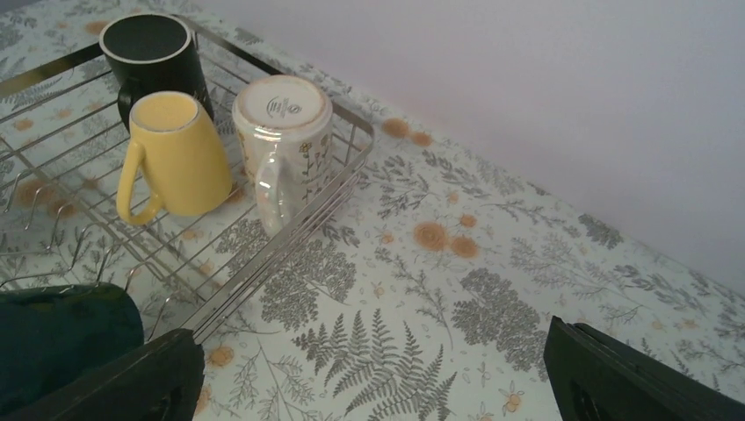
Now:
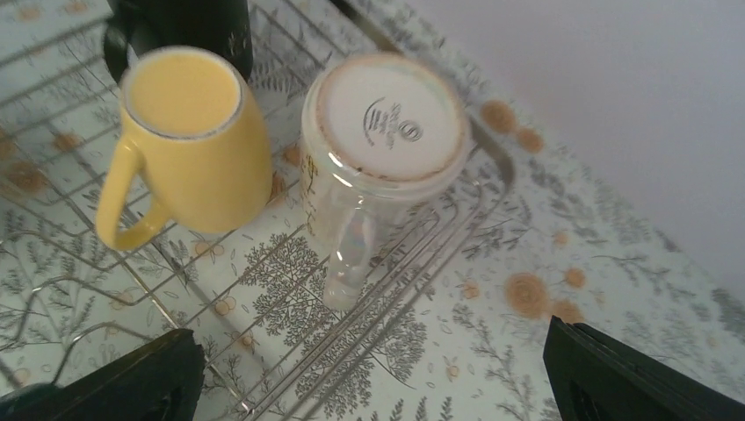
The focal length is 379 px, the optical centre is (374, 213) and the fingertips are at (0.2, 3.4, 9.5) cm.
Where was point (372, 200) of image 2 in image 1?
[277, 145]
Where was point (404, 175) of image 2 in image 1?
[289, 125]
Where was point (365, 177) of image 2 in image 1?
[267, 130]
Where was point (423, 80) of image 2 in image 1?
[300, 84]
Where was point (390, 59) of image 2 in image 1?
[280, 78]
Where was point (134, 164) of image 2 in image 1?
[139, 156]
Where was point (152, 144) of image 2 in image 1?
[149, 138]
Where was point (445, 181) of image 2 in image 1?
[316, 128]
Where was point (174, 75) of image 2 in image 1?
[159, 104]
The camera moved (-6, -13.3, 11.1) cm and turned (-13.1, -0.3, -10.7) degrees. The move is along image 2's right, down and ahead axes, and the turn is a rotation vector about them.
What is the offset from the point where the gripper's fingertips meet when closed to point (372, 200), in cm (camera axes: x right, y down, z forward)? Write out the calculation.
In image 1: (277, 145)
Lens distortion: small
Corrected for the turn = (277, 145) rotated by (13.1, 0.3, 10.7) degrees = (296, 32)
Parallax in y = 32 - 200 = -168 px
Pixels from centre = 32 - 213 = -181 px
Depth = (focal length × move down - pixels from centre × move ahead) / parallax = (379 × (-13.3) - (-181) × 11.1) / (-168) = (-5040.7 - (-2009.1)) / (-168) = -3031.6 / (-168) = 18.0 cm
Right of the camera = (x - centre x) × depth / focal length = (372 - 374) × 18.0 / 379 = -0.1 cm
Down from the camera = (y - centre y) × depth / focal length = (200 - 213) × 18.0 / 379 = -0.6 cm
From the fingertips = (right, down, depth) - fingertips = (-0.1, -0.6, 18.0) - (0.2, 3.4, 9.5) = (-0.3, -4.0, 8.5) cm
Between the fingers? no
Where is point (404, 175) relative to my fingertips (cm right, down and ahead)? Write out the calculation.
In image 1: (289, 125)
Lens distortion: small
Corrected for the turn = (289, 125) rotated by (13.1, 0.3, 10.7) degrees = (311, 11)
Parallax in y = 11 - 175 = -164 px
Pixels from centre = 11 - 213 = -202 px
Depth = (focal length × move down - pixels from centre × move ahead) / parallax = (379 × (-13.3) - (-202) × 11.1) / (-164) = (-5040.7 - (-2242.2)) / (-164) = -2798.5 / (-164) = 17.1 cm
Right of the camera = (x - centre x) × depth / focal length = (404 - 374) × 17.1 / 379 = 1.4 cm
Down from the camera = (y - centre y) × depth / focal length = (175 - 213) × 17.1 / 379 = -1.7 cm
From the fingertips = (right, down, depth) - fingertips = (1.4, -1.7, 17.1) - (0.2, 3.4, 9.5) = (1.2, -5.1, 7.6) cm
Between the fingers? no
